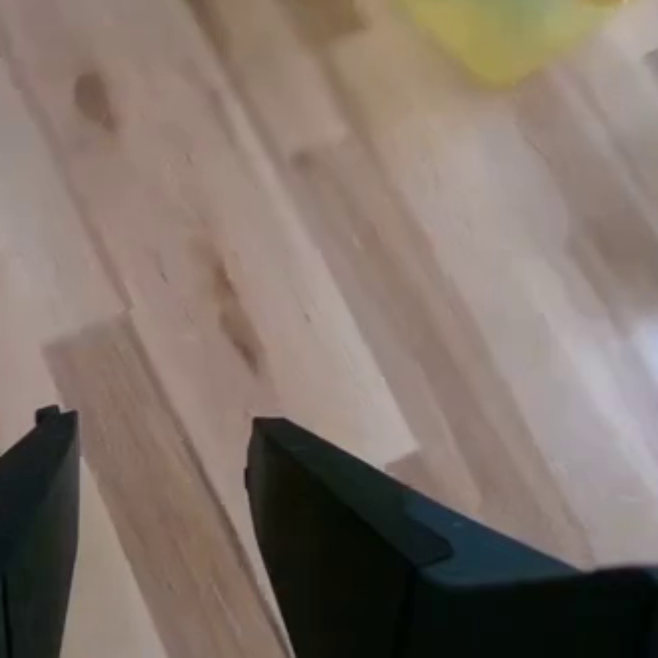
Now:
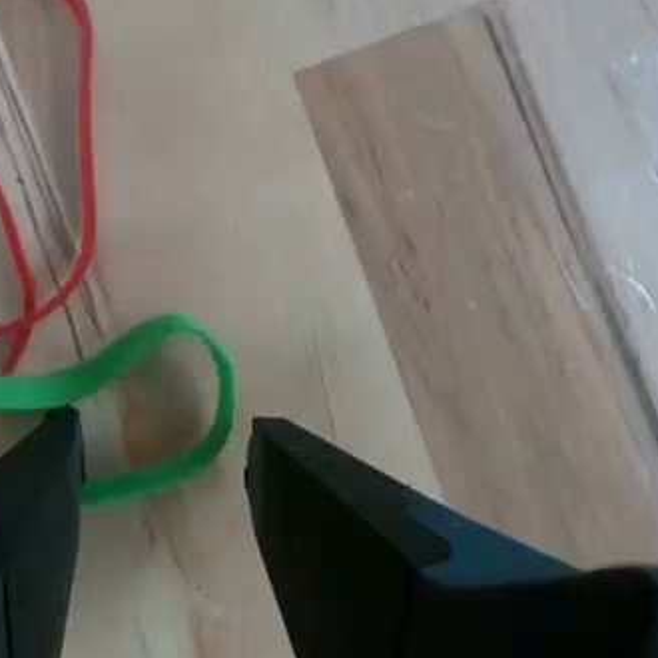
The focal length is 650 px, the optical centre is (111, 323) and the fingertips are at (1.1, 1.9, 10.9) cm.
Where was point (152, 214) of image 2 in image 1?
out of view
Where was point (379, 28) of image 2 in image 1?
[77, 326]
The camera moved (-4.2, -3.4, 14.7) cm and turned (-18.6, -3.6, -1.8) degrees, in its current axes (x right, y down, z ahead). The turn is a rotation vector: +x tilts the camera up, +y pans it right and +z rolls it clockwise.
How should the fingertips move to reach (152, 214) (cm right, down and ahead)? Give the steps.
Match in image 1: out of view, so can't triangulate
Depth by eye ≈ 10.8 cm
Right of the camera = (x - centre x) * depth / focal length = (152 - 111) * 10.8 / 650 = 0.7 cm
Down from the camera = (y - centre y) * depth / focal length = (214 - 323) * 10.8 / 650 = -1.8 cm
Offset = (right, down, depth) - fingertips = (0.7, -1.8, 10.8) - (1.1, 1.9, 10.9) = (-0.4, -3.7, -0.1) cm
Between the fingers? no
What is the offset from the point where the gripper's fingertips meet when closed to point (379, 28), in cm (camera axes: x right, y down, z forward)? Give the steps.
Match in image 1: (77, 326)
Lens distortion: small
Without the rotation = (77, 326) rotated by (18.6, 3.6, 1.8) degrees = (121, 107)
Shift in x = 121 - 379 = -258 px
Pixels from centre = 121 - 111 = 10 px
Depth = (focal length * move right - pixels from centre * move ahead) / shift = (650 * (-4.2) - 10 * 14.7) / (-258) = (-2730 - 147) / (-258) = -2877 / (-258) = 11.2 cm
Right of the camera = (x - centre x) * depth / focal length = (379 - 111) * 11.2 / 650 = 4.6 cm
Down from the camera = (y - centre y) * depth / focal length = (28 - 323) * 11.2 / 650 = -5.1 cm
Offset = (right, down, depth) - fingertips = (4.6, -5.1, 11.2) - (1.1, 1.9, 10.9) = (3.5, -7.0, 0.3) cm
Between the fingers? no
